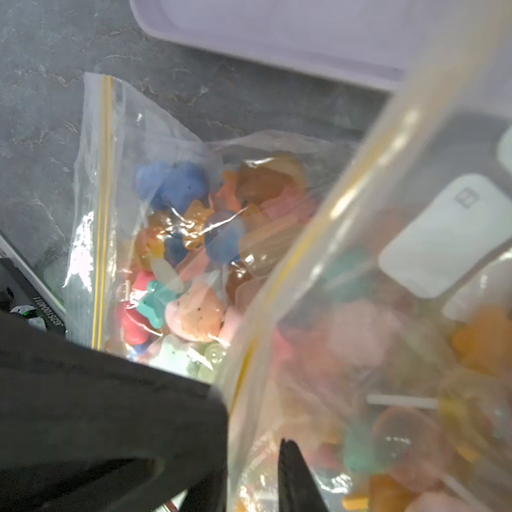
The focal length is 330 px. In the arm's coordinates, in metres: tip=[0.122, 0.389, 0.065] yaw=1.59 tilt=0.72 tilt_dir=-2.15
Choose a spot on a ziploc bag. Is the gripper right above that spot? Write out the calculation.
Ziploc bag: pixel (192, 214)
Where the gripper would land: (298, 420)
Gap right in the picture: about -0.058 m
Gap up in the picture: about 0.071 m
Picture right, in the arm's axes = (cos(yaw), sin(yaw)) = (cos(1.59), sin(1.59)) = (-0.019, 1.000)
Picture up, in the arm's axes = (-sin(yaw), cos(yaw)) = (-1.000, -0.019)
Move = gap right * picture right + gap up * picture up = -0.058 * (-0.019, 1.000) + 0.071 * (-1.000, -0.019) = (-0.070, -0.059) m
Goal = tip + move = (0.122, 0.389) + (-0.070, -0.059) = (0.052, 0.330) m
Distance to move = sqrt((-0.070)^2 + (-0.059)^2) = 0.092 m
Lined up (within 0.02 m)? 0.092 >= 0.02, so no
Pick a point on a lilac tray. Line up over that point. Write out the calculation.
Lilac tray: pixel (350, 33)
Where the gripper would land: (298, 420)
Gap right in the picture: about 0.008 m
Gap up in the picture: about 0.130 m
Picture right, in the arm's axes = (cos(yaw), sin(yaw)) = (cos(1.59), sin(1.59)) = (-0.019, 1.000)
Picture up, in the arm's axes = (-sin(yaw), cos(yaw)) = (-1.000, -0.019)
Move = gap right * picture right + gap up * picture up = 0.008 * (-0.019, 1.000) + 0.130 * (-1.000, -0.019) = (-0.130, 0.006) m
Goal = tip + move = (0.122, 0.389) + (-0.130, 0.006) = (-0.008, 0.395) m
Distance to move = sqrt((-0.130)^2 + 0.006^2) = 0.130 m
Already lined up (within 0.02 m)? 0.130 >= 0.02, so no
